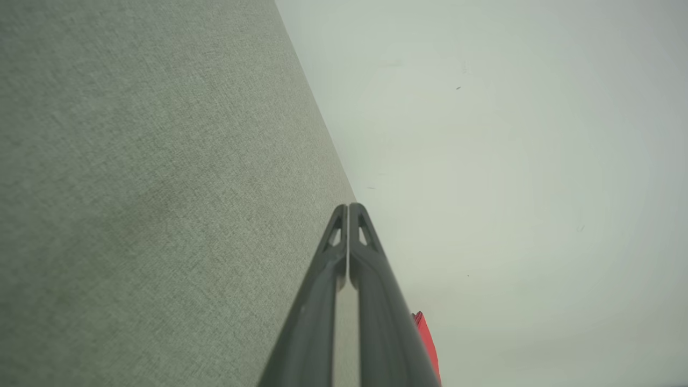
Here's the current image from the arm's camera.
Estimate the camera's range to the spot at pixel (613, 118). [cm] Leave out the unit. 44
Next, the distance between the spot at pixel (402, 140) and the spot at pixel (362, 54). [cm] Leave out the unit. 17
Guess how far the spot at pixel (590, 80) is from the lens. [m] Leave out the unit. 0.42
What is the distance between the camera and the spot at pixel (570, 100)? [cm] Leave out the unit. 44
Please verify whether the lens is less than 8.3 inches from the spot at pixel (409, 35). nope
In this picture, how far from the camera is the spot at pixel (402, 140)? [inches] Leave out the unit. 20
